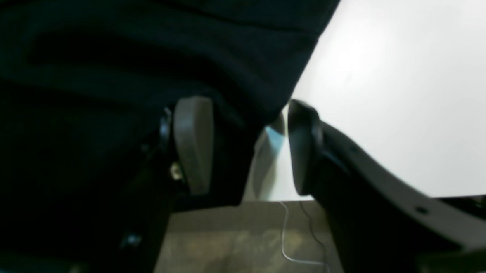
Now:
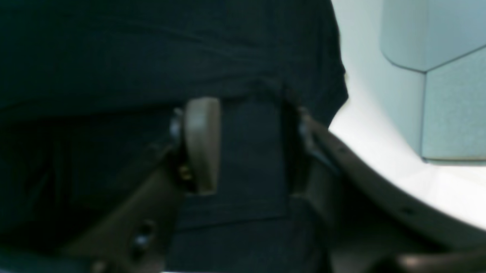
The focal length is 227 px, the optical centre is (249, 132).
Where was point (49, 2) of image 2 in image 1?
out of view
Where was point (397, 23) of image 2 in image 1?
out of view
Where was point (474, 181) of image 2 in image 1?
out of view
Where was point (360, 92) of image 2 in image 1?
out of view
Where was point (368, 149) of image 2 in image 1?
out of view
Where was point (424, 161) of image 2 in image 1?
out of view
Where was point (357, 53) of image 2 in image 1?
out of view
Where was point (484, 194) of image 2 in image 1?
out of view
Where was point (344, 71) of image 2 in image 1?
out of view
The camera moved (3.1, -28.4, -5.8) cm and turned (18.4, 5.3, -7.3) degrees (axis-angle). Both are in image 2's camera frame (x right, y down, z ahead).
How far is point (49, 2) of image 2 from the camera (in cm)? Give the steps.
In image 1: out of view, so can't triangulate
Depth ≈ 20.6 cm
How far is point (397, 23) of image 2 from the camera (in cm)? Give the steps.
In image 1: out of view, so can't triangulate
Depth ≈ 27.0 cm
